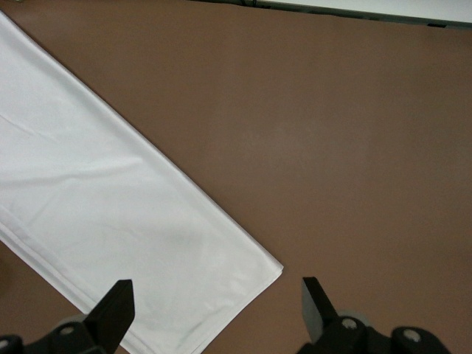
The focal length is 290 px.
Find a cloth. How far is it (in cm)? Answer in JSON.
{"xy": [111, 200], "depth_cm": 58.7}
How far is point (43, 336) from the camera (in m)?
0.61
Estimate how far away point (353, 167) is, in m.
0.58
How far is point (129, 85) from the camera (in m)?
0.58
